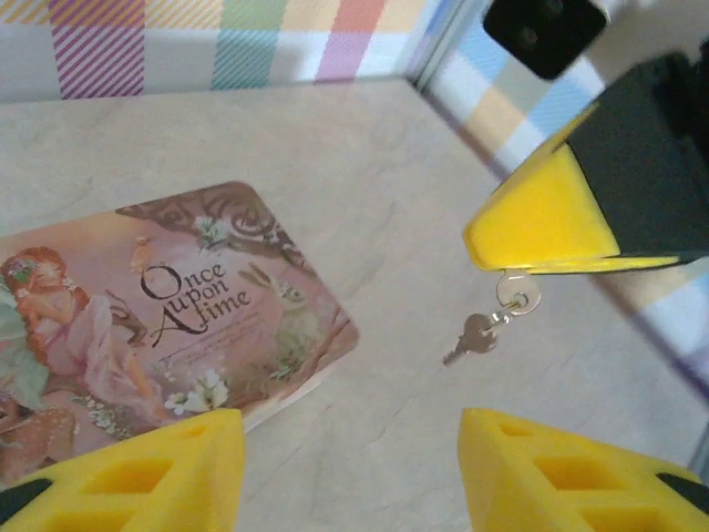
Which of the spot at (421,263) and the spot at (33,296) is the camera farther from?
spot at (421,263)
The spot at (659,344) — depth? Report lengths in m. Just the number.
0.650
The spot at (391,391) nearer to the lens than the spot at (447,95)? Answer yes or no.
yes
From where this photo was taken, how far away is the spot at (458,22)? Report lengths in m. Just the number.
0.741
Compute the depth of the spot at (558,449) in camera coordinates. Report lengths in m. Just the number.
0.072
